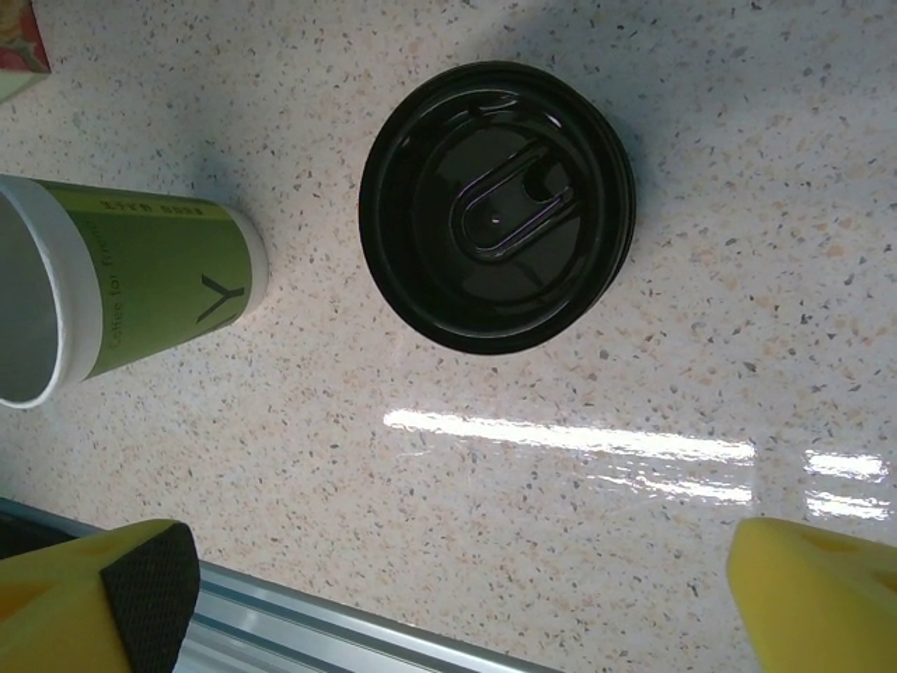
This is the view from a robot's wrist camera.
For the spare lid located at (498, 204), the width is 0.090m.
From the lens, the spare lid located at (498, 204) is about 0.186m away.
